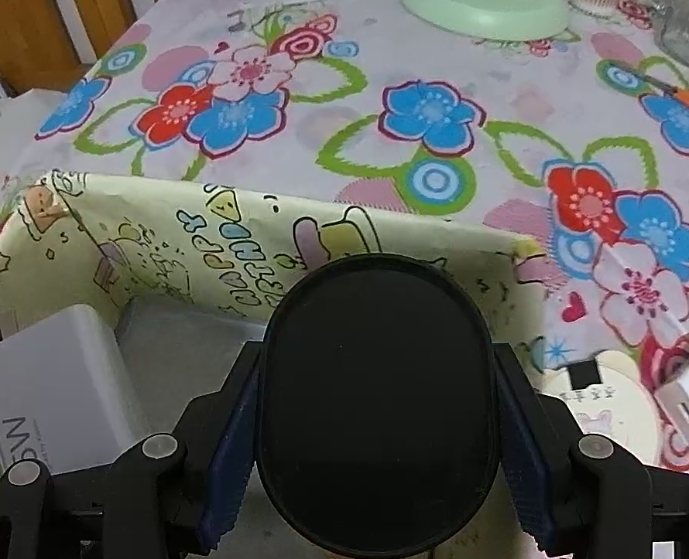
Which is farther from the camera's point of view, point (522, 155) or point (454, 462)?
point (522, 155)

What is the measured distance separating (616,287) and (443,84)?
7.65 inches

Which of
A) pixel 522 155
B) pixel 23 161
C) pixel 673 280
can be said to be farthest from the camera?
pixel 23 161

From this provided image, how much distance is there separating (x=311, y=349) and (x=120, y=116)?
312mm

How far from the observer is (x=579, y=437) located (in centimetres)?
8.1

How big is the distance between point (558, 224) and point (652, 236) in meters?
0.065

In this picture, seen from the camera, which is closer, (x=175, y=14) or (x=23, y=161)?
(x=23, y=161)

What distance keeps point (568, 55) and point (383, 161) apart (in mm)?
216

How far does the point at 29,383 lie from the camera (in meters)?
0.111

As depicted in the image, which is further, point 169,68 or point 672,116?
point 169,68

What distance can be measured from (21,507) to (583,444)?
3.96 inches

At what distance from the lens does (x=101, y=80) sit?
0.362 meters

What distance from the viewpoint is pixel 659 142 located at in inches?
11.50

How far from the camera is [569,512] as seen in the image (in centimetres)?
6.8

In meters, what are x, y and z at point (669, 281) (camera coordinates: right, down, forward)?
(0.190, 0.005, 0.235)

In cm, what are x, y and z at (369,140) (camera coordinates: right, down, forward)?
(1.6, -9.0, 30.0)

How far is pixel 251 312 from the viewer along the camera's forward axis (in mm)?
210

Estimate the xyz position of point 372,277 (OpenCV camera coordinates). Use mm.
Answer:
(7, -1, 123)

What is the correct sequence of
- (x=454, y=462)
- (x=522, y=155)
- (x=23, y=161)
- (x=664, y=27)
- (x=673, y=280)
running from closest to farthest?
(x=454, y=462) < (x=673, y=280) < (x=522, y=155) < (x=23, y=161) < (x=664, y=27)

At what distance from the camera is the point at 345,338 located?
0.379ft

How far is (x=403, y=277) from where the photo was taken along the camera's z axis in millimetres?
122

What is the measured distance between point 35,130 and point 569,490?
1.841 feet

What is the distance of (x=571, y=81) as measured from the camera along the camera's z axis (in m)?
0.330
